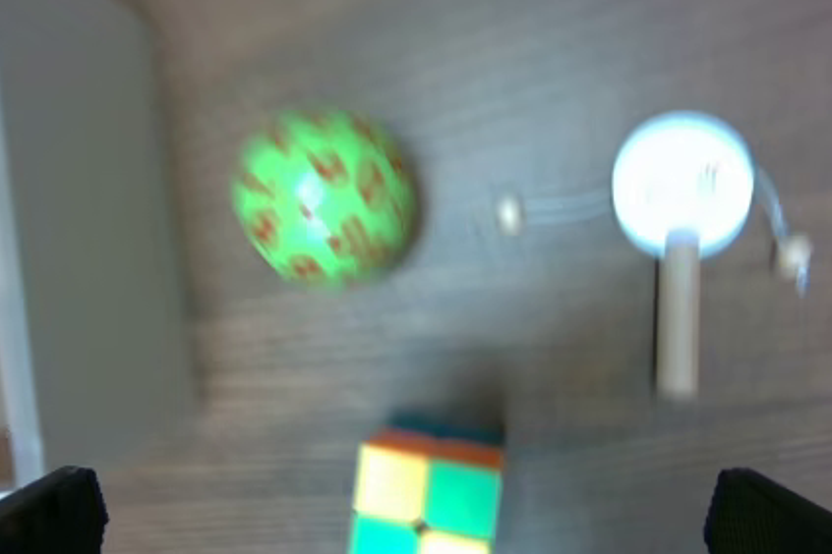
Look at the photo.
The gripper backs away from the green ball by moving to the right.
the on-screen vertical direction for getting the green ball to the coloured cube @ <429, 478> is down
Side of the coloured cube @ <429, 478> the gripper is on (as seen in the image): left
